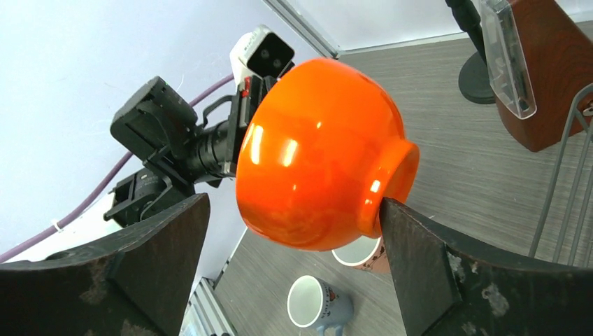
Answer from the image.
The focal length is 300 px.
How deep is the orange bowl seen at (328, 157) relative to the fingertips, in the gripper's pointing direction, in cm?
Answer: 1.0
How deep is the small mug seen at (319, 308) relative to the fingertips, in the gripper's pointing direction, in cm?
Answer: 2.9
How deep is the brown metronome seen at (538, 47) relative to the fingertips, in the gripper's pointing direction, in cm?
Answer: 18.9
left or right to line up w/ the brown metronome seen at (538, 47)?
Answer: right
Relative to the hand, does the small mug seen at (319, 308) fall on the left or right?
Answer: right
The orange bowl seen at (328, 157), left or right of the fingertips, and how much, in cm? Count right as positive.
Answer: 1.7
